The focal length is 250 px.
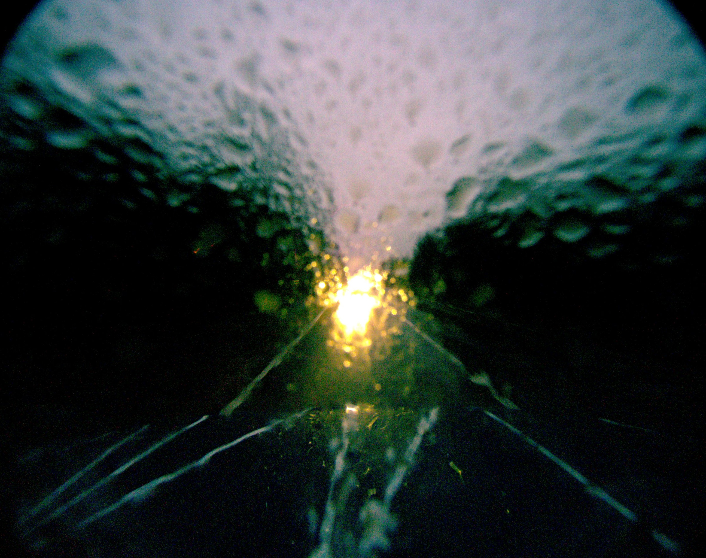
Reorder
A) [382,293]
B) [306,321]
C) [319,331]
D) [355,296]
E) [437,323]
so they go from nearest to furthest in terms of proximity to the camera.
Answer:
[319,331] → [437,323] → [306,321] → [355,296] → [382,293]

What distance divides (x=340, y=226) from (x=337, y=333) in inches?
735

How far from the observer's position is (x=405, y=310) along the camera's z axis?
12447 mm

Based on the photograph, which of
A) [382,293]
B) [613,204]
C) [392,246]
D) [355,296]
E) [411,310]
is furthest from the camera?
[382,293]

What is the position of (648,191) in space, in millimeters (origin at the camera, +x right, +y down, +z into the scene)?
(19781, -6071, 16696)

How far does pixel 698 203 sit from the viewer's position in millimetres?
12469

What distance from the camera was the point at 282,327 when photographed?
9349 mm

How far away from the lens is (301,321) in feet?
34.5

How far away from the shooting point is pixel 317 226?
24897 mm

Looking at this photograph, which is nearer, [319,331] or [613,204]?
[319,331]

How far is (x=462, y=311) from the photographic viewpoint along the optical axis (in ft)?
39.0

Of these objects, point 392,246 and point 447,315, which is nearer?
point 392,246

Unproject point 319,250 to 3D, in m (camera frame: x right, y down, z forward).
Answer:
(-7.62, -6.84, 53.74)

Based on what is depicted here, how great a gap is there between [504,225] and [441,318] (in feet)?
48.8

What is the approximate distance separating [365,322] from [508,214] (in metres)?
18.7

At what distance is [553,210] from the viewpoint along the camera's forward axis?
69.5 ft

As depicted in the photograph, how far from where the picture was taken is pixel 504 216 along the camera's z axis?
2077cm

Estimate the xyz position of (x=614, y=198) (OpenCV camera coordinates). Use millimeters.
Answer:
(19762, -6317, 18807)

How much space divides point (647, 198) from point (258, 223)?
24845 mm

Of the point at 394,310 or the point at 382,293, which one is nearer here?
the point at 394,310

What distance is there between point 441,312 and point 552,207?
13475mm

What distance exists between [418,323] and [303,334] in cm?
402

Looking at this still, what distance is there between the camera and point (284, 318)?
12.1 m
